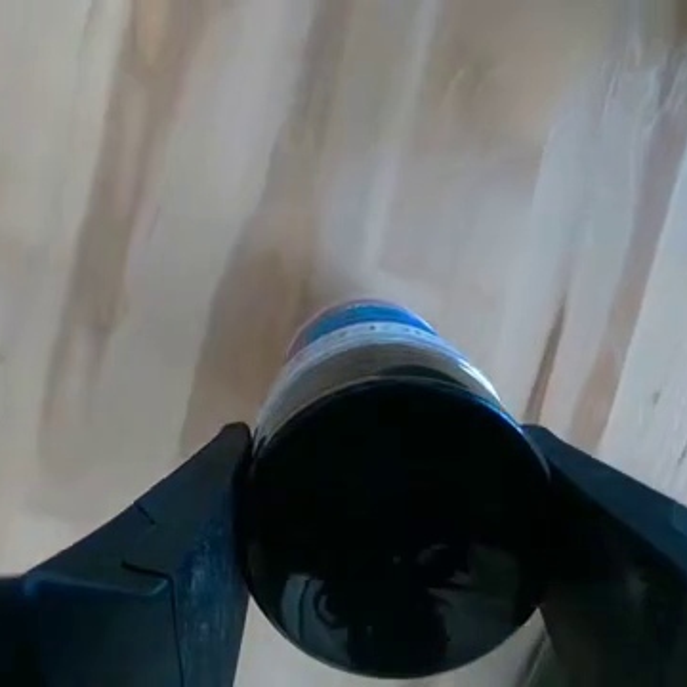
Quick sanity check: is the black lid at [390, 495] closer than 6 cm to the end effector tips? yes
